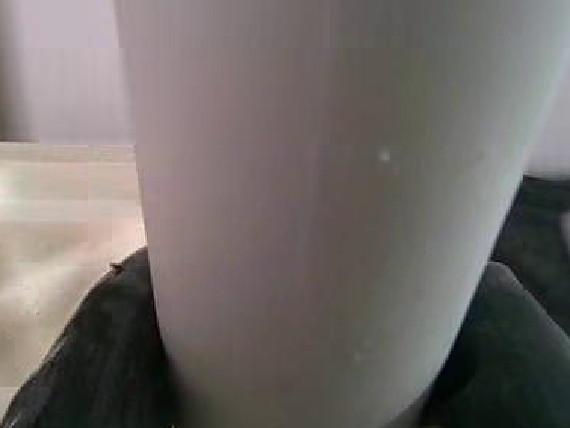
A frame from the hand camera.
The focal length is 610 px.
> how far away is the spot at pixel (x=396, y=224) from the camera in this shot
Looks like 5.4 cm.
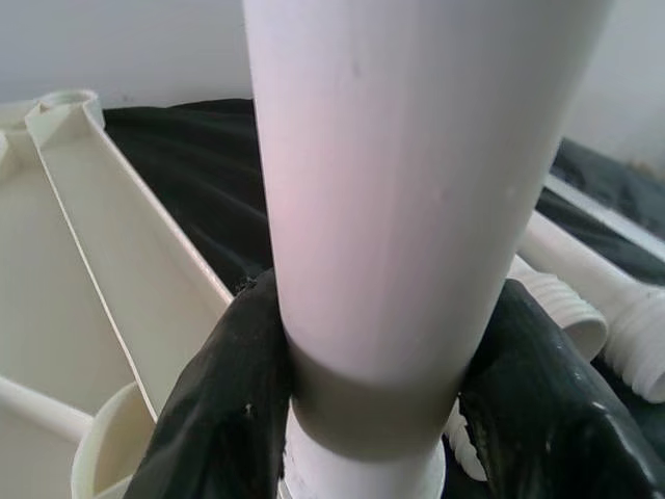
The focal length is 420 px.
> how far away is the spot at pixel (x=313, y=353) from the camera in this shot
Looks like 6.5 cm.
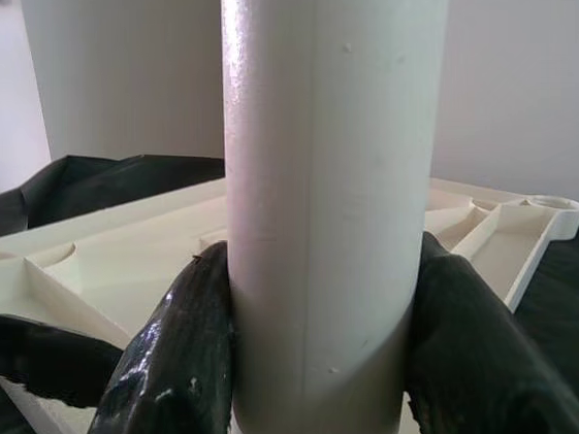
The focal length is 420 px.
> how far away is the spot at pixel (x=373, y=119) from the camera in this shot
Looks like 6.0 cm.
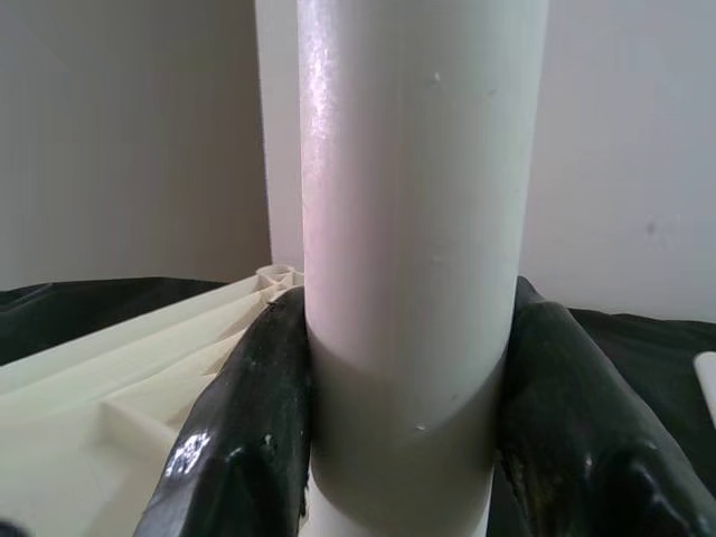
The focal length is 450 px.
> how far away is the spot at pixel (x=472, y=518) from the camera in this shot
Looks like 7.7 cm.
